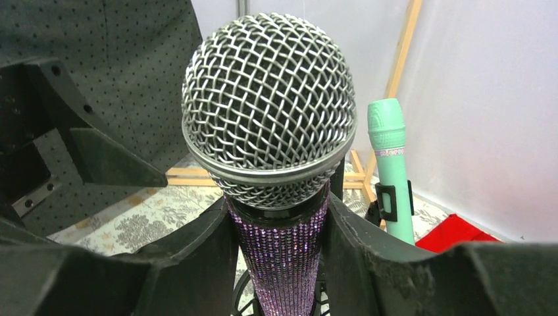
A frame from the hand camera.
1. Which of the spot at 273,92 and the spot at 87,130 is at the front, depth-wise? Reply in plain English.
Of the spot at 273,92 and the spot at 87,130, the camera is closer to the spot at 273,92.
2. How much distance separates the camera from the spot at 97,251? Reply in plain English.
From the viewpoint of this photo, the spot at 97,251 is 50.3 cm away.
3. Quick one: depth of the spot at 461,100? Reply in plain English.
In camera coordinates, the spot at 461,100 has a depth of 55.3 cm.
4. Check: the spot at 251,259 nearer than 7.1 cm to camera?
no
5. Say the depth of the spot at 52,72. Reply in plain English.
The depth of the spot at 52,72 is 19.9 cm.
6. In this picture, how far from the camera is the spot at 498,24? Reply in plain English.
The spot at 498,24 is at a depth of 47.0 cm.
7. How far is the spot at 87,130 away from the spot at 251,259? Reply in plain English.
The Euclidean distance from the spot at 87,130 to the spot at 251,259 measures 16.8 cm.
